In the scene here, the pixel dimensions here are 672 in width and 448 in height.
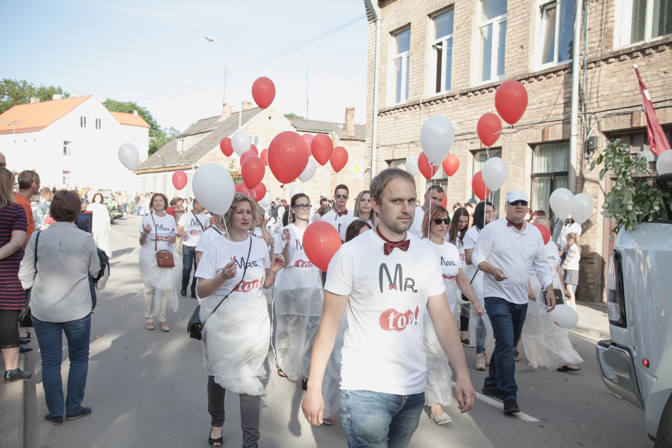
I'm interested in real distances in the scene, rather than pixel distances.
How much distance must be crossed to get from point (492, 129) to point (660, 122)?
151 inches

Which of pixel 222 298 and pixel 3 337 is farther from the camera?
pixel 3 337

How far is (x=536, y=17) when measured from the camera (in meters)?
11.5

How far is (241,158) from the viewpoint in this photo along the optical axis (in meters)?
8.96

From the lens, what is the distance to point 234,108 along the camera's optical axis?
48.6 m

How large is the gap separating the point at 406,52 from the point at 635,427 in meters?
13.6

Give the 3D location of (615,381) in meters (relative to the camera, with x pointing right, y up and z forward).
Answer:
(1.86, -1.05, 3.25)

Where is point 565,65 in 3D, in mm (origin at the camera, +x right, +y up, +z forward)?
(5052, 3494, 10711)

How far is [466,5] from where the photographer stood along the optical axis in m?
13.2

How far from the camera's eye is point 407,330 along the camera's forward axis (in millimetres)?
2482

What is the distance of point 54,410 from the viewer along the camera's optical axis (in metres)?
4.20

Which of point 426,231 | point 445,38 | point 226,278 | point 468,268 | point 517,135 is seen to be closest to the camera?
point 226,278

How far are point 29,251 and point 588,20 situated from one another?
11.0m

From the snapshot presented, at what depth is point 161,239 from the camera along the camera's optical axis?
7.45 m

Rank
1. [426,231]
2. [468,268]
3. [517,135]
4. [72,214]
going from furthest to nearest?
[517,135] > [468,268] > [426,231] > [72,214]

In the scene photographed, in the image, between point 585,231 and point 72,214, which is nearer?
point 72,214

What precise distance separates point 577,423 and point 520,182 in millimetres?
7961

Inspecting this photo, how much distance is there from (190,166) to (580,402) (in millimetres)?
37353

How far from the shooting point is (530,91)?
1145cm

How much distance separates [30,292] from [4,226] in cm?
73

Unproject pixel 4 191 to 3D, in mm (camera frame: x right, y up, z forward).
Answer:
(-3113, 304, 4574)

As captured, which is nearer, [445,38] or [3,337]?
[3,337]

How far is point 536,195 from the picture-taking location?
11.6 m
